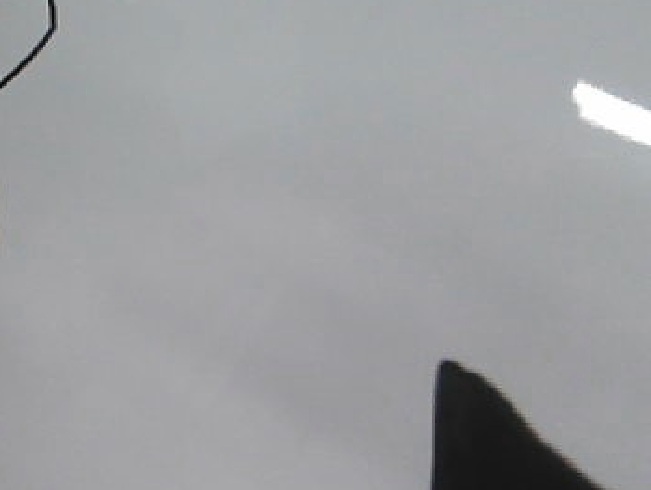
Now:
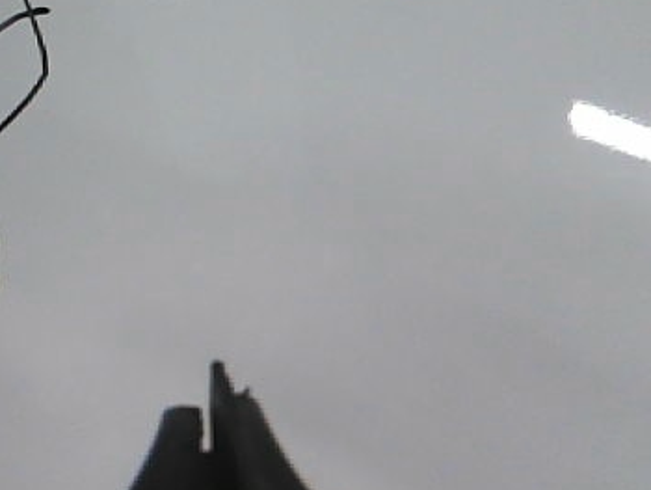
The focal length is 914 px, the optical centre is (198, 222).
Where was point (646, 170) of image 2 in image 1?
[646, 154]
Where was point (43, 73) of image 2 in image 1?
[51, 27]
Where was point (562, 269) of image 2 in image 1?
[558, 247]
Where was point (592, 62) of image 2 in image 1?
[600, 44]
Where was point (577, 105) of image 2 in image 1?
[579, 86]
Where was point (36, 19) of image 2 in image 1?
out of view
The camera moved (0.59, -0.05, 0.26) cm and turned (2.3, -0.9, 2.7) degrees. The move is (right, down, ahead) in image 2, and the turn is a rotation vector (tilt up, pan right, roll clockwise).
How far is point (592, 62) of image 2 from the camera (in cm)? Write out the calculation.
In image 1: (600, 44)
Lens distortion: small
With the camera's turn undone = (600, 44) rotated by (-2.3, 0.9, -2.7) degrees = (606, 62)
Parallax in x = 606 − 592 = 14 px
Pixels from centre = 606 − 198 = 408 px
Depth = (focal length × move right − pixels from centre × move ahead) / parallax = (914 × 0.59 − 408 × 0.26) / 14 = (539.26 − 106.08) / 14 = 433.18 / 14 = 30.9 cm
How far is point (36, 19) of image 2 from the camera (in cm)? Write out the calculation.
In image 1: out of view, so can't triangulate
Estimated depth ≈ 41.5 cm
